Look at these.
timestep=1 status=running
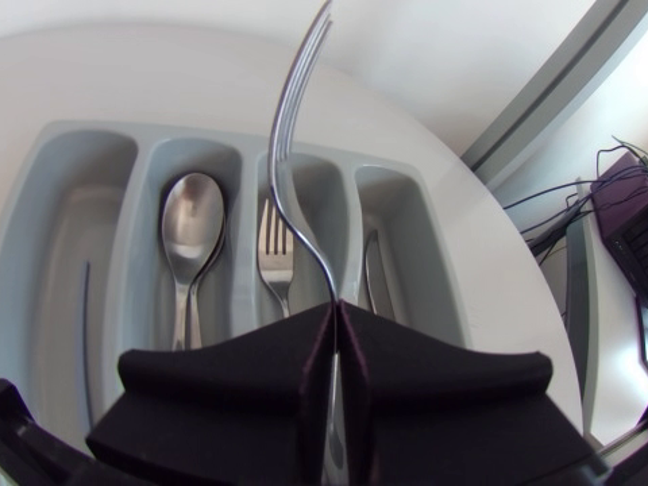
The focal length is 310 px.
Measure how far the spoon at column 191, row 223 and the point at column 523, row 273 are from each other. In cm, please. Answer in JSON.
{"result_cm": 36}
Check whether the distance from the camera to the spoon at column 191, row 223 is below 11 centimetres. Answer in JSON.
{"result": false}
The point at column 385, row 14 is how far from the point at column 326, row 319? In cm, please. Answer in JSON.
{"result_cm": 50}
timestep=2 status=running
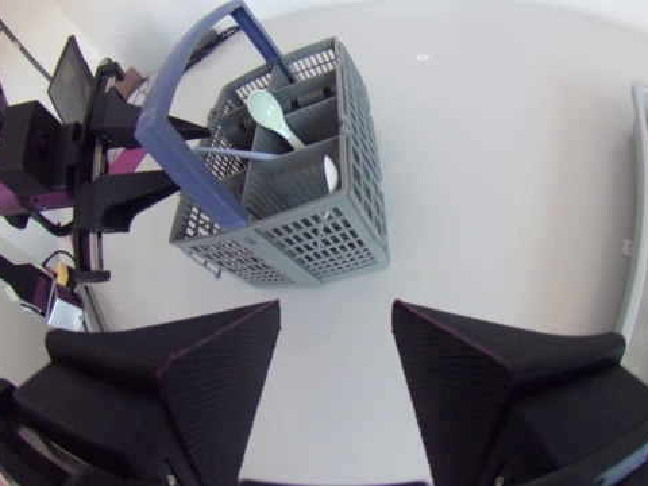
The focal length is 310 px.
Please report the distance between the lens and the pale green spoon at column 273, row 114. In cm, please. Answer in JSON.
{"result_cm": 24}
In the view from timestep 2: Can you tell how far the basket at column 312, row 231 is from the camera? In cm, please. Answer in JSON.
{"result_cm": 20}
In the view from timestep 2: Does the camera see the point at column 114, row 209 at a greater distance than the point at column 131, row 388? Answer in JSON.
{"result": true}
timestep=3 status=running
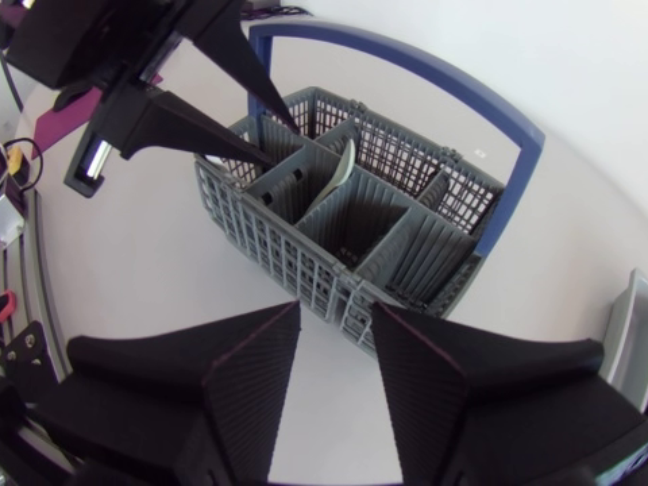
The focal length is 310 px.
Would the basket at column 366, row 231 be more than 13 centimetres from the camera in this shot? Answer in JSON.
{"result": true}
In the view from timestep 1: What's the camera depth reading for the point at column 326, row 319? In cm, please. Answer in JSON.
{"result_cm": 8}
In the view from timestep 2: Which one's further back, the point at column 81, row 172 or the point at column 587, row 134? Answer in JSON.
{"result": "point at column 587, row 134"}
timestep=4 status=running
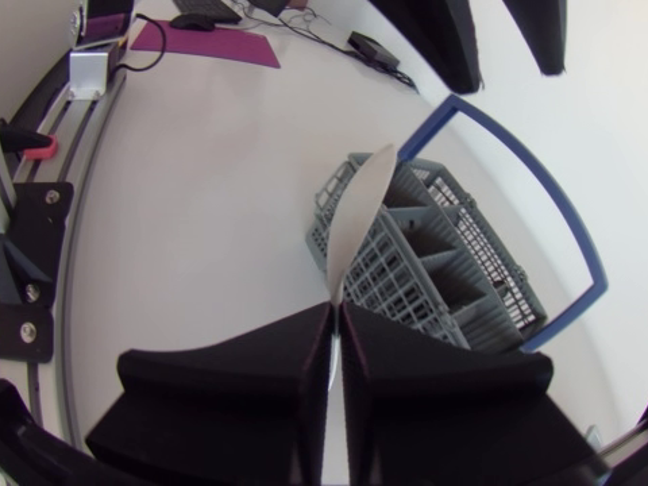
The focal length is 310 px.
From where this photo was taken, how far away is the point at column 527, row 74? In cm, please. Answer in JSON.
{"result_cm": 62}
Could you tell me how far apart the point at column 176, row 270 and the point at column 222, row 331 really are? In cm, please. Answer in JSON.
{"result_cm": 7}
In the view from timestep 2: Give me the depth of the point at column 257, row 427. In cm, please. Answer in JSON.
{"result_cm": 25}
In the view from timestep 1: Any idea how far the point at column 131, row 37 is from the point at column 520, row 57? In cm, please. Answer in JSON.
{"result_cm": 69}
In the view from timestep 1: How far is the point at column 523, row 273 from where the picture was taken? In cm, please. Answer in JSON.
{"result_cm": 32}
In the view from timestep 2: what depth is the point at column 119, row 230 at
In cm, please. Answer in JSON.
{"result_cm": 17}
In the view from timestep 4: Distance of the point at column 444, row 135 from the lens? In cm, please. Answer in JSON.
{"result_cm": 79}
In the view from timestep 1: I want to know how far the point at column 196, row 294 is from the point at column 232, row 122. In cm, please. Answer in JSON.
{"result_cm": 18}
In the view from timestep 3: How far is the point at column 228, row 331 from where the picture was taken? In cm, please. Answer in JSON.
{"result_cm": 7}
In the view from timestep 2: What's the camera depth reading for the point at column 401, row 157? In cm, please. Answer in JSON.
{"result_cm": 31}
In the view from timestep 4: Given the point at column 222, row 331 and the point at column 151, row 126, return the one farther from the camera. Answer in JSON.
{"result": "point at column 151, row 126"}
